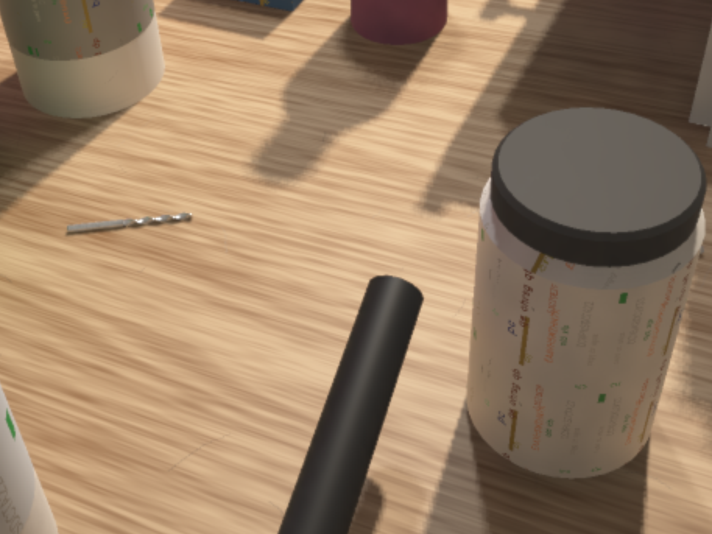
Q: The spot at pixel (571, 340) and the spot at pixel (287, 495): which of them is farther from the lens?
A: Looks like the spot at pixel (287, 495).
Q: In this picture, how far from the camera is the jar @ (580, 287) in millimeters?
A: Maybe 336 millimetres.
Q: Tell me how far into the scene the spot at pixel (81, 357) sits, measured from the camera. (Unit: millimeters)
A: That's 463 millimetres.
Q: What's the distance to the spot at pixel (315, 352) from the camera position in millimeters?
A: Somewhere near 462 millimetres.
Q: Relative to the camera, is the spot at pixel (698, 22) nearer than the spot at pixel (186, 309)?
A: no
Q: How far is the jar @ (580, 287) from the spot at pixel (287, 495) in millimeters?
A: Roughly 149 millimetres in a straight line.
